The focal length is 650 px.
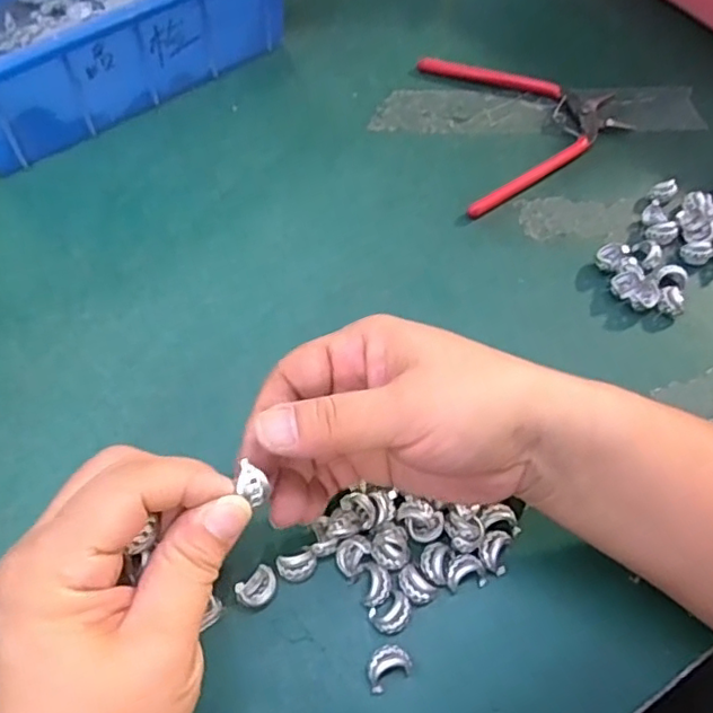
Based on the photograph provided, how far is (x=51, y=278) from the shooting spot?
36.4 centimetres

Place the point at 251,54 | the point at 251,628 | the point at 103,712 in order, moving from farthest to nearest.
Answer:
1. the point at 251,54
2. the point at 251,628
3. the point at 103,712

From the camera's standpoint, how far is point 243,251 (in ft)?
1.250

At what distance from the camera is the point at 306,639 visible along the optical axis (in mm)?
278

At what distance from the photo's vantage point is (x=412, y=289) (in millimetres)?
370

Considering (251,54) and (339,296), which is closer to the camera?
(339,296)

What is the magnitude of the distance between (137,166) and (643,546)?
35.3cm

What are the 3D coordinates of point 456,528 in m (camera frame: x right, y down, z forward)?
(0.045, 0.077, 0.292)

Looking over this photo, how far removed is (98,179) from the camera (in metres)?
0.404

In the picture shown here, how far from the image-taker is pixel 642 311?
1.197 ft

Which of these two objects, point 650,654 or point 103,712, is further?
point 650,654

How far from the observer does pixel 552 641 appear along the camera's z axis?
0.937ft

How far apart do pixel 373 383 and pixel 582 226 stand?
225 millimetres

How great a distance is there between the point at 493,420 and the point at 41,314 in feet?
0.842

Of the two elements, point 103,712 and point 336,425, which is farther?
point 336,425

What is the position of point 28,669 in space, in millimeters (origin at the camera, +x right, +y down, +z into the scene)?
(-92, 88, 184)

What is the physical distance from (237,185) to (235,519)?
0.247 meters

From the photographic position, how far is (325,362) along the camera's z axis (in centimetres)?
24.7

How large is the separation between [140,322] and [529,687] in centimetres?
26.0

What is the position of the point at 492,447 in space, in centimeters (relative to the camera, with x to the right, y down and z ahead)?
(4.7, 3.2, 22.8)

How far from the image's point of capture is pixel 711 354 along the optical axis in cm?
35.8

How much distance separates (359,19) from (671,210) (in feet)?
0.874

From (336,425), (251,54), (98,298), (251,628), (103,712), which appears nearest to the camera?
(103,712)
